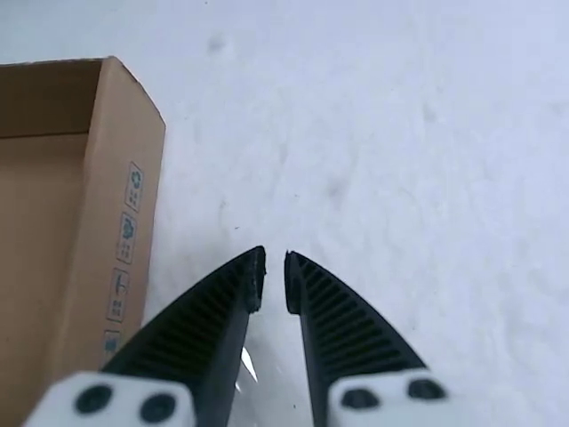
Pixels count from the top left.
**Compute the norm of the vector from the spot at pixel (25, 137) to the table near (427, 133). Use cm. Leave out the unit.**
21.5

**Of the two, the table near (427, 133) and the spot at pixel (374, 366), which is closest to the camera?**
spot at pixel (374, 366)

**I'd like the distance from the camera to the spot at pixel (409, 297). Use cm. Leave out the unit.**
17.1

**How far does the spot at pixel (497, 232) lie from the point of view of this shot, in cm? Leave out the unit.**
17.7

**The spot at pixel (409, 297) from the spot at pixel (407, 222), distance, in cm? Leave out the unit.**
3.4

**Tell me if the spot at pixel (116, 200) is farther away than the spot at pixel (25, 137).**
No

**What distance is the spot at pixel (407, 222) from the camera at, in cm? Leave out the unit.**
18.3

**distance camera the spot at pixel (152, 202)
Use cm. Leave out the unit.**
19.4

